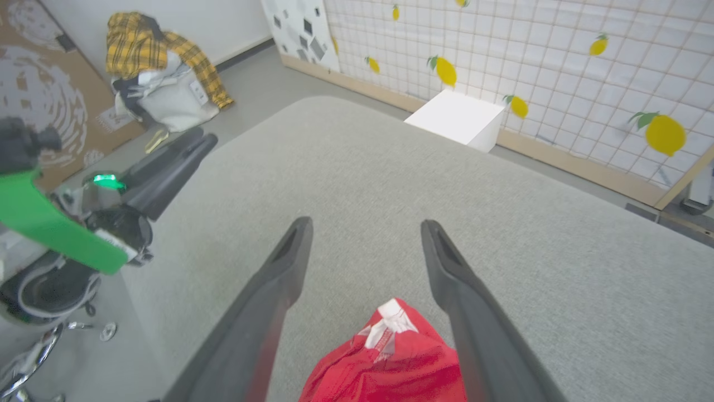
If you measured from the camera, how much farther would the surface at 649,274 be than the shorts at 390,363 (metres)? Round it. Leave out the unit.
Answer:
0.06
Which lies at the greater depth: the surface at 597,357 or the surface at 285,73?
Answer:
surface at 285,73
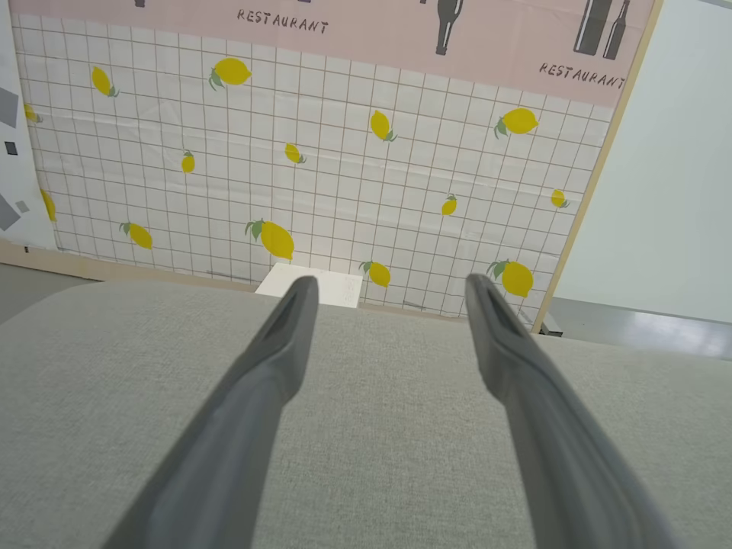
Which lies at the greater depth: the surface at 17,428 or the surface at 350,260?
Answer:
surface at 350,260
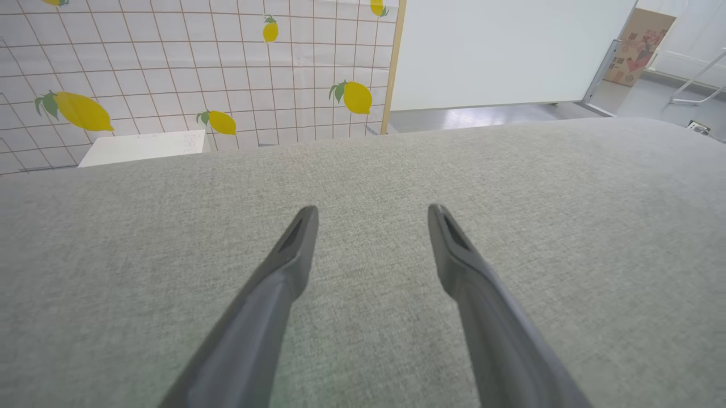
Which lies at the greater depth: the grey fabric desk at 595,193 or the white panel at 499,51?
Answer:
white panel
